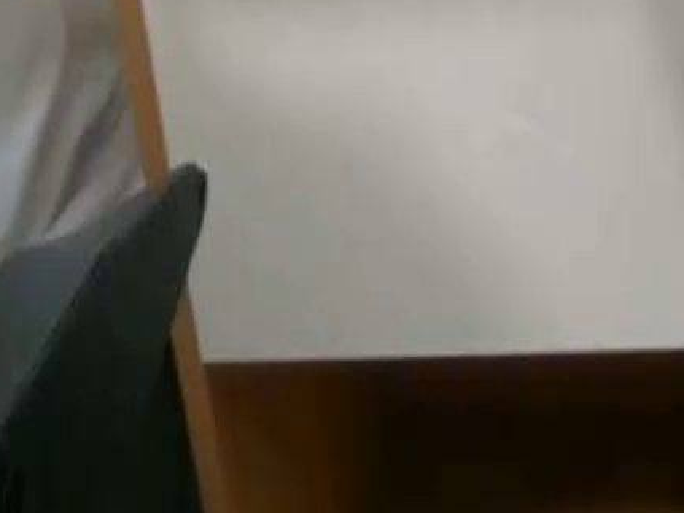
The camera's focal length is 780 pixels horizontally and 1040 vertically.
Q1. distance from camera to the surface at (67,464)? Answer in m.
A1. 0.094 m

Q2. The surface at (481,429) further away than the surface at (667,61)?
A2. Yes

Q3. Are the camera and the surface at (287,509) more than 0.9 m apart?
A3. No

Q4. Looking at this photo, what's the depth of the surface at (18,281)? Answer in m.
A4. 0.102 m

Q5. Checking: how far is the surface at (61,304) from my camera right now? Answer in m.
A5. 0.096 m

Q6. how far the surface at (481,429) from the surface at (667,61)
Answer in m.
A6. 0.410 m

